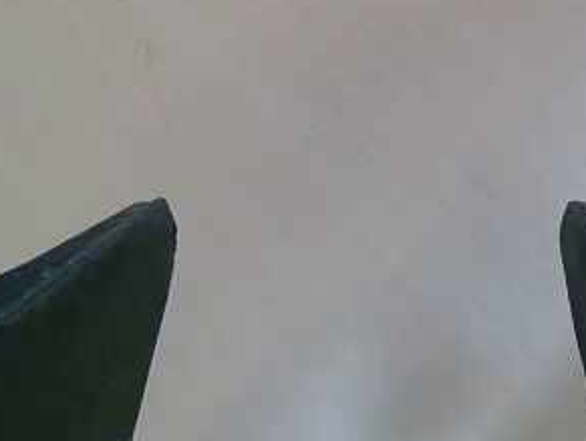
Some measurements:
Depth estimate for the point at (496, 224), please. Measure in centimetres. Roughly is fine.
Approx. 29 cm
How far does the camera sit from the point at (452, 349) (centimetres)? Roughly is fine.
Approx. 28 cm
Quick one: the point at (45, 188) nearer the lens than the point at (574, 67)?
No
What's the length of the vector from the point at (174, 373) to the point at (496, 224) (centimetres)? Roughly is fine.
Approx. 13 cm
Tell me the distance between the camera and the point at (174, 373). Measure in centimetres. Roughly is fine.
Approx. 31 cm
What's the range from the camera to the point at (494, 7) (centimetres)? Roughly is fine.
Approx. 30 cm
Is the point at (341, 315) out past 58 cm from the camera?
No
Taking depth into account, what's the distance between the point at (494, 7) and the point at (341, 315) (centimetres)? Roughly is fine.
Approx. 13 cm
